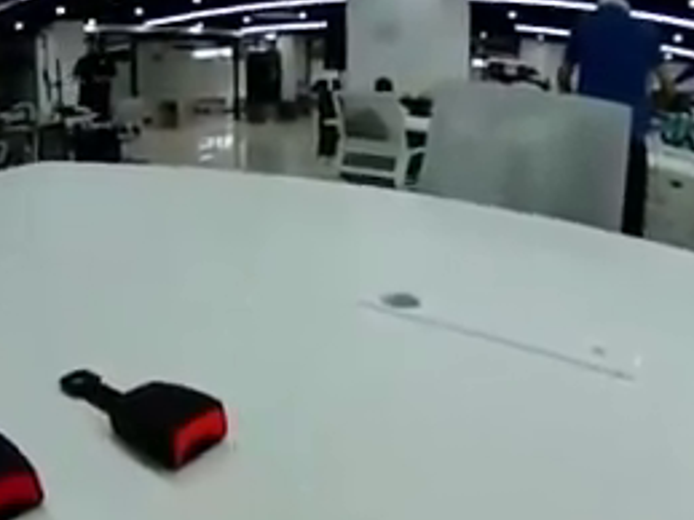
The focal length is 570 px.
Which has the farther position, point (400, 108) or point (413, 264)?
point (400, 108)

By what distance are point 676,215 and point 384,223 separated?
2.315 m

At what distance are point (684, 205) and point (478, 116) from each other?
192.6 cm

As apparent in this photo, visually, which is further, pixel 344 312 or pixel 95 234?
pixel 95 234

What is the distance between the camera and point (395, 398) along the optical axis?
1.361 ft

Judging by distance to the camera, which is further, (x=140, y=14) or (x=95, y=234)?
(x=140, y=14)

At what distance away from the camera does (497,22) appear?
21.446 feet

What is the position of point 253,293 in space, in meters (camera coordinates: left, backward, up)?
(0.101, -0.607, -0.036)

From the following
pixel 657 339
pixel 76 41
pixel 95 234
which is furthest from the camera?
pixel 76 41

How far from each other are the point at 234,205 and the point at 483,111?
0.603 m

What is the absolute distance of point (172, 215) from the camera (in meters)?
0.945

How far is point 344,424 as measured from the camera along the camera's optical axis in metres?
0.378

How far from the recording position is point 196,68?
6.391 meters

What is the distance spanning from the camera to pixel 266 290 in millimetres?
616

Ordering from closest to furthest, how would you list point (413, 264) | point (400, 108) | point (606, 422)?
point (606, 422), point (413, 264), point (400, 108)

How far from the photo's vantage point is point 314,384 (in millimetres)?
428

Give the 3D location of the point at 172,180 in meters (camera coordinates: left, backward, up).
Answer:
(0.406, -1.290, 0.195)

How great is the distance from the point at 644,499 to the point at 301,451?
0.754 ft

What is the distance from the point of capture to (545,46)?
6.498m

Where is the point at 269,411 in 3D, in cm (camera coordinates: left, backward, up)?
(5.4, -38.6, -10.6)

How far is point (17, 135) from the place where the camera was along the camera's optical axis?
4.813m

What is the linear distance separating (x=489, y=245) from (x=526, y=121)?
469 mm

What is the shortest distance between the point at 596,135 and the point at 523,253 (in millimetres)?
465
